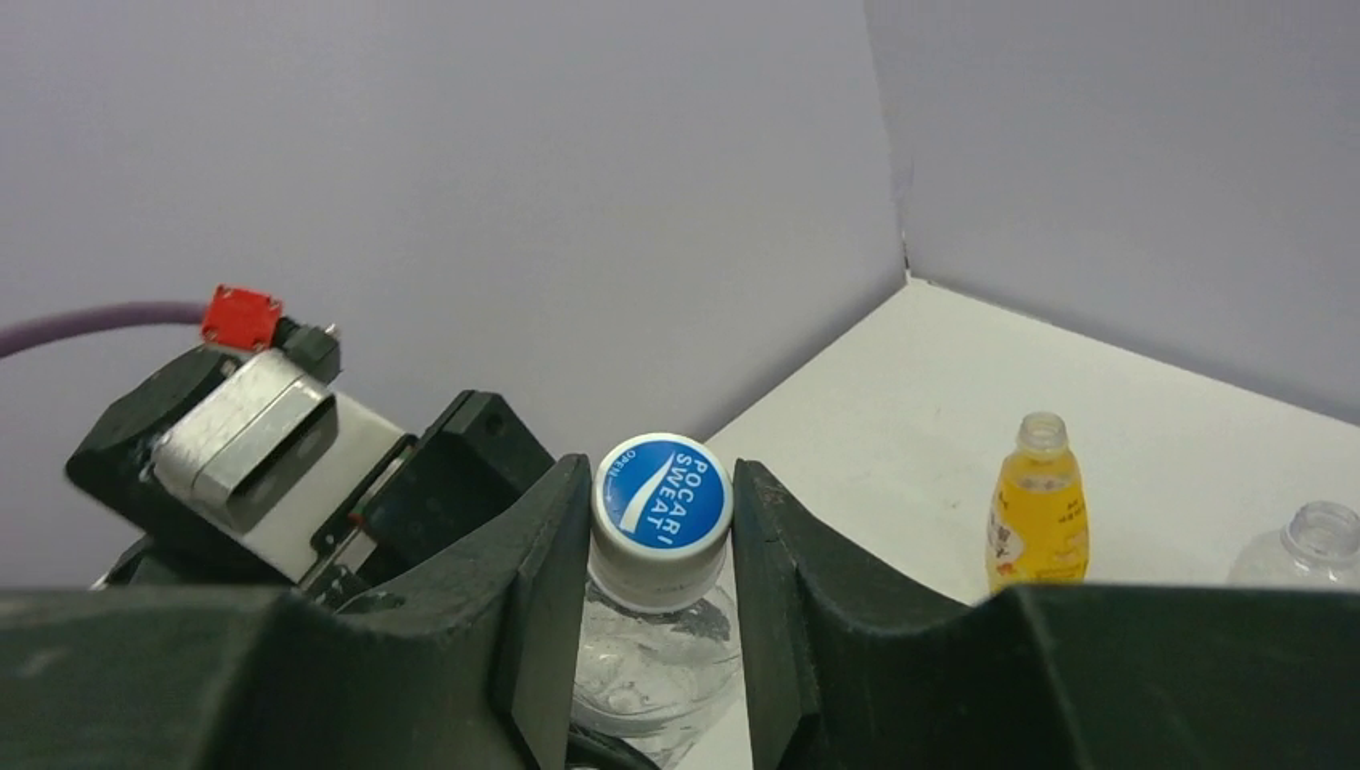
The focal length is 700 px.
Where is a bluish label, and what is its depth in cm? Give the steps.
Location: (663, 480)
Edge pixels: (603, 494), (724, 494)
Span in the image = 724 - 603 = 121 px
True span ~ 2.4 cm
Depth = focal length * true span / span in the image = 700 * 2.4 / 121 = 13.9 cm
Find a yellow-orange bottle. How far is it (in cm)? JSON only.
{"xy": [1036, 528], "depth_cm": 49.6}
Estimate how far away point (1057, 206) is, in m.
0.74
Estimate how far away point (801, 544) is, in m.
0.10
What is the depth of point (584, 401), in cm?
76.3
